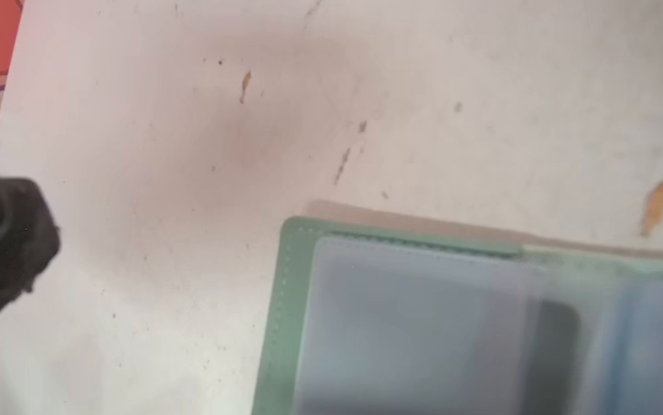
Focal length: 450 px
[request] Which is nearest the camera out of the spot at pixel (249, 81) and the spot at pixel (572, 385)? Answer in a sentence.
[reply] The spot at pixel (249, 81) and the spot at pixel (572, 385) differ in depth, and the closer of them is the spot at pixel (572, 385).
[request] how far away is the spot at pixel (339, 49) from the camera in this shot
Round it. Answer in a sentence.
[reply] The camera's distance to the spot at pixel (339, 49) comes out to 14 cm.
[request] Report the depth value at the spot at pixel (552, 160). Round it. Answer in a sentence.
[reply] The depth of the spot at pixel (552, 160) is 10 cm.
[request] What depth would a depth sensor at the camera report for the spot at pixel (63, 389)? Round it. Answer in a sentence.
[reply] The distance from the camera to the spot at pixel (63, 389) is 20 cm.
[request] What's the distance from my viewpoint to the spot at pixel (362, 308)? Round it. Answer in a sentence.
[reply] The range from the camera to the spot at pixel (362, 308) is 12 cm.
